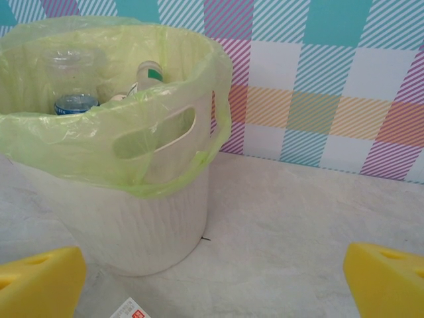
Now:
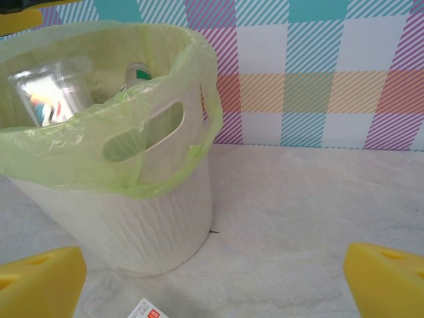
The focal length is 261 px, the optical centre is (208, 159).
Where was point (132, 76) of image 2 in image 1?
[143, 75]
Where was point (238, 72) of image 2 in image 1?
[247, 84]
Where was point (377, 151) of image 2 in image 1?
[372, 177]
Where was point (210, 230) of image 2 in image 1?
[202, 237]
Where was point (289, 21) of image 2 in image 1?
[303, 42]
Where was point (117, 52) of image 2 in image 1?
[133, 49]
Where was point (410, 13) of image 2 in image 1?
[419, 50]
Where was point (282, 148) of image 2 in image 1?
[281, 164]
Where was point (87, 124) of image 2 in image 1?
[103, 119]
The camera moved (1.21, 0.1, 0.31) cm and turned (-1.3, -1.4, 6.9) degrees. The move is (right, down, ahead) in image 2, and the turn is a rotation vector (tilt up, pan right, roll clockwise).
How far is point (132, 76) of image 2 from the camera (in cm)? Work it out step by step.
Match in image 1: (143, 75)
Lens distortion: small
With the camera's turn undone = (143, 75) rotated by (1.3, 1.4, -6.9) degrees = (139, 77)
Disparity in x = 139 - 132 = 7 px, too small to triangulate
Estimated depth: about 38.3 cm
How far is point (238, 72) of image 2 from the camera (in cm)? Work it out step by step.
Match in image 1: (247, 84)
Lens distortion: small
With the camera's turn undone = (247, 84) rotated by (1.3, 1.4, -6.9) degrees = (244, 73)
Disparity in x = 244 - 238 = 6 px, too small to triangulate
Estimated depth: about 51.1 cm
